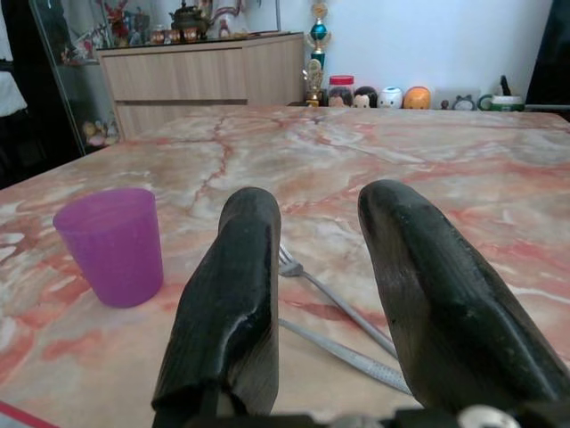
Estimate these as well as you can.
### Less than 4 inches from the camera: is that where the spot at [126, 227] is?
no

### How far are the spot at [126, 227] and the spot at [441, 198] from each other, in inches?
14.3

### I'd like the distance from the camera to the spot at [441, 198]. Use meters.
0.442

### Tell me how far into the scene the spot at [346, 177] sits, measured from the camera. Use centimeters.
51.9

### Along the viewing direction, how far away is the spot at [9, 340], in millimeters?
273

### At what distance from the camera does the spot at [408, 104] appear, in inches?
57.8

